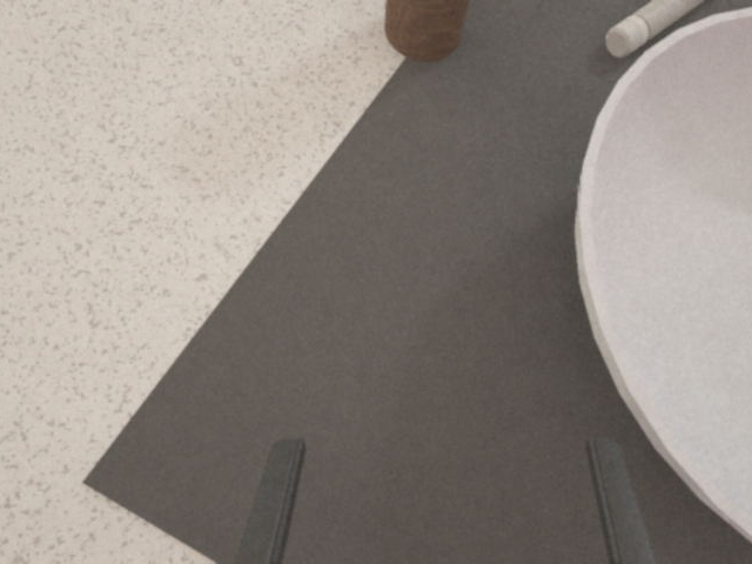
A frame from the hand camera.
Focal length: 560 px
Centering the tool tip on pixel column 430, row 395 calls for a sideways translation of 5 millimeters left.
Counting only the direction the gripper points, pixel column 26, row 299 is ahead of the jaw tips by 45 millimeters.
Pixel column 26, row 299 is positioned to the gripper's left.
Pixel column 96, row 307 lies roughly 110 millimeters from the fingertips.
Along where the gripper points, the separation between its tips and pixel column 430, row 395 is 31 millimeters.
